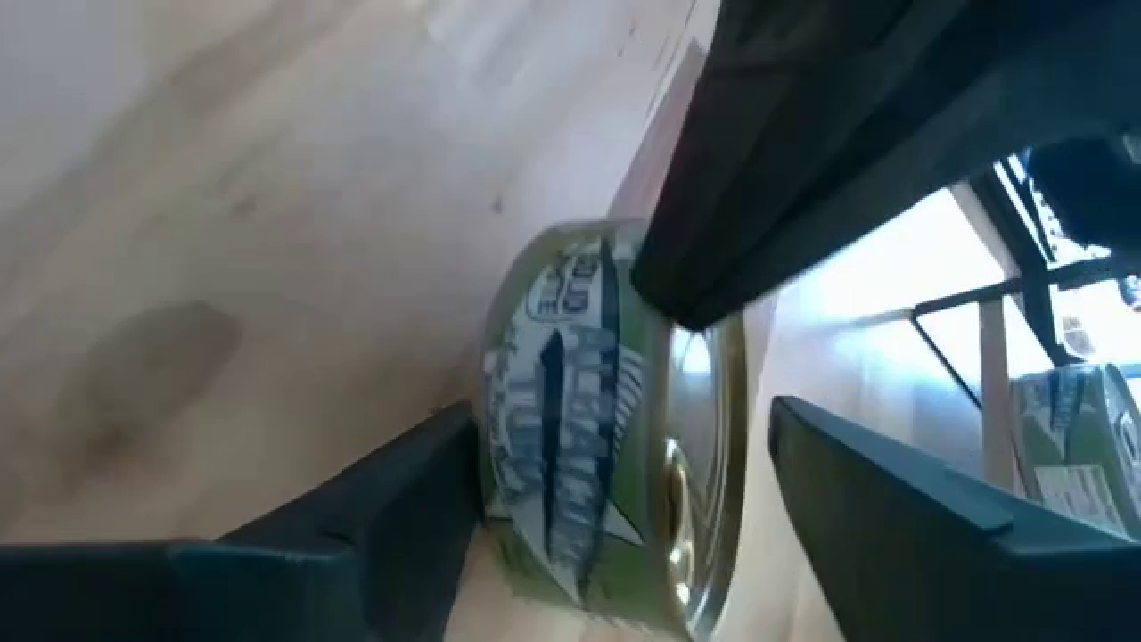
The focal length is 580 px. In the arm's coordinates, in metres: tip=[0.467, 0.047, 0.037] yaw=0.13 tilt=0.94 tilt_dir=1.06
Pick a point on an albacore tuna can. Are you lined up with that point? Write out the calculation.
Albacore tuna can: pixel (615, 421)
Spot straight below the gripper: (509, 446)
Gap right in the image ≈ -0.022 m (measured parallel to the ground, though from here the point appears right of the landing spot)
Gap up in the image ≈ -0.004 m
Image right, in the arm's axes = (cos(yaw), sin(yaw)) = (cos(0.13), sin(0.13)) = (0.992, 0.130)
Image up, in the arm's axes = (-sin(yaw), cos(yaw)) = (-0.130, 0.992)
Move = gap right · image right + gap up · image up = -0.022 · (0.992, 0.130) + (-0.004) · (-0.130, 0.992) = (-0.021, -0.007) m
Goal = tip + move = (0.467, 0.047) + (-0.021, -0.007) = (0.446, 0.040) m
Distance to move = √((-0.021)² + (-0.007)²) = 0.022 m
Lined up (within 0.02 m)? 0.022 ≥ 0.02, so no
